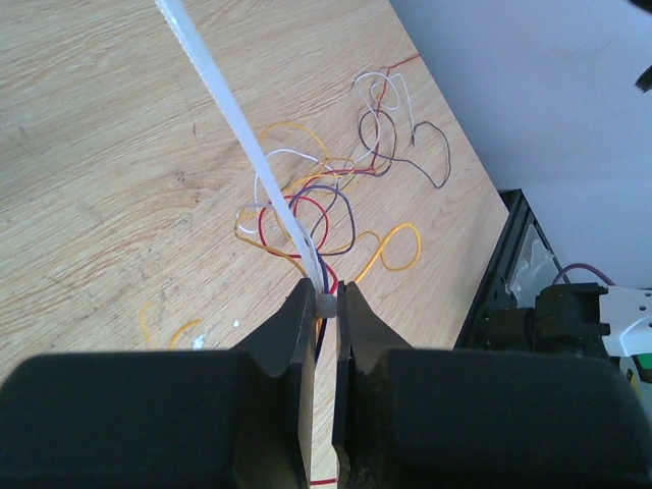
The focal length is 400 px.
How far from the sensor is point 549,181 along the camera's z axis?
0.701 metres

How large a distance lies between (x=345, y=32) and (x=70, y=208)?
1.266 feet

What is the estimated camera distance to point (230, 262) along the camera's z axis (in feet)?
1.075

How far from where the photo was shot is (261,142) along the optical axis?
37.3 cm

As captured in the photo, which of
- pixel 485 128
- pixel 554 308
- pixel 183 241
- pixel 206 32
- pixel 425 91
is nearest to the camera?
pixel 183 241

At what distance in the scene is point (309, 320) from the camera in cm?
10.5

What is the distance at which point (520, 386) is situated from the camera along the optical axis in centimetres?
3.3

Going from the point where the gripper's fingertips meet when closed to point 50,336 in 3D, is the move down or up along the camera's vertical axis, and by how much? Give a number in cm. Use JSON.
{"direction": "down", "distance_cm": 3.7}

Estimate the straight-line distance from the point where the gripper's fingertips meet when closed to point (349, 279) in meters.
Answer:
0.264

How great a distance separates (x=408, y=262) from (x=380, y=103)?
0.206 m

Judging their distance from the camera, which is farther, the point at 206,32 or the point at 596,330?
the point at 596,330

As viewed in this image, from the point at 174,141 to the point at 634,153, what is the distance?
0.661 metres

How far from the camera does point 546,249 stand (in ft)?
2.452

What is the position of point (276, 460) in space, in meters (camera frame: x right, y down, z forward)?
(-0.008, 0.033, 0.060)

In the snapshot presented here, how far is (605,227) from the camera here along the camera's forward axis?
0.704 meters

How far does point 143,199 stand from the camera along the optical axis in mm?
292

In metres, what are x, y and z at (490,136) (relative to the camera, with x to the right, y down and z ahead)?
(0.290, -0.193, 0.700)

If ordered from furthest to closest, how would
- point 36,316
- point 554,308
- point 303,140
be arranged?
point 554,308
point 303,140
point 36,316

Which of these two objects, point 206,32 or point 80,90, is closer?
point 80,90

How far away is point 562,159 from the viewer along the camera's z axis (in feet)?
2.182

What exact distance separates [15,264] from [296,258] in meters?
0.209

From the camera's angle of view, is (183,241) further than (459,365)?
Yes

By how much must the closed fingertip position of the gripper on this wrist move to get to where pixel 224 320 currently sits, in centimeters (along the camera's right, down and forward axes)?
(-7.4, 4.1, 16.4)

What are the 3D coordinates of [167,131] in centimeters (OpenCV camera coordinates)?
(-12.6, -9.0, 31.5)

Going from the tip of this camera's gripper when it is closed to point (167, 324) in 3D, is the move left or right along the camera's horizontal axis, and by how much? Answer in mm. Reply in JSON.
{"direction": "left", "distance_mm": 108}

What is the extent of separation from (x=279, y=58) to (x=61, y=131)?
0.746 feet

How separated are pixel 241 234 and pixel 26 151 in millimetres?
157
